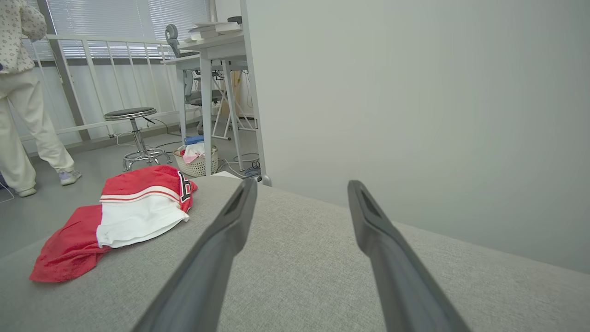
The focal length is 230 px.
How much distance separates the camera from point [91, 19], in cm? Roughly 223.7cm.
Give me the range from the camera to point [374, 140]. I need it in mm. Roughly 568mm.
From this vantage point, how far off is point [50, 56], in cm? Roughly 209.3cm.
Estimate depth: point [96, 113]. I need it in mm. Roughly 2452mm.
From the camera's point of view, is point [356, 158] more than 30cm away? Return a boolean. True
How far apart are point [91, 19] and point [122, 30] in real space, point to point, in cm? Roughly 28.8cm.
